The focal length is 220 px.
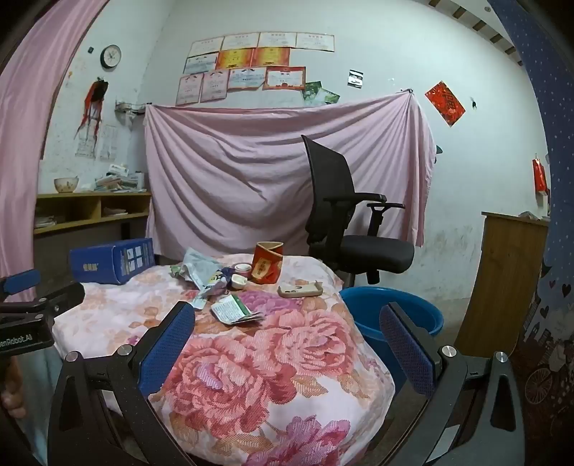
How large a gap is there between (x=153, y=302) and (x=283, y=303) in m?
0.22

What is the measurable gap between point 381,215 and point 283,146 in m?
0.70

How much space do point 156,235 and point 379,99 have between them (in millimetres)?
1750

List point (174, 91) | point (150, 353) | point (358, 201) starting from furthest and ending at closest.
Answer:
point (174, 91), point (358, 201), point (150, 353)

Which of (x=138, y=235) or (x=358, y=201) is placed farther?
(x=138, y=235)

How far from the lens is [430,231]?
1317 mm

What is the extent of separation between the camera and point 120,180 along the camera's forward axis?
3.427ft

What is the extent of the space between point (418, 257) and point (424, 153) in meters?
0.71

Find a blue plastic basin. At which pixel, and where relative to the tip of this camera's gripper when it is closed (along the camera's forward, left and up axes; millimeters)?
(366, 308), offset (417, -219, -150)

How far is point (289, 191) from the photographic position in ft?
4.15

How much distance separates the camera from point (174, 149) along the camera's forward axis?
121.5 centimetres

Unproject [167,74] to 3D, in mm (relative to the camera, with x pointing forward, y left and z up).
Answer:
(1203, 929, 1313)

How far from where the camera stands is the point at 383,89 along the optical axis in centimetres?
117.6

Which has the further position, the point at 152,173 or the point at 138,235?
the point at 138,235

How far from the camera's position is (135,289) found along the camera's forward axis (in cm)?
33.9

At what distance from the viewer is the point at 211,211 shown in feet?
4.23

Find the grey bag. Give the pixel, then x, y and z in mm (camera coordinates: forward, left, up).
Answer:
(201,269), at (390, 155, -57)

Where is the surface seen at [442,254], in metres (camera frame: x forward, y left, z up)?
(1.338, -1.185, -0.114)

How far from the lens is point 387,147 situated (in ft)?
4.00
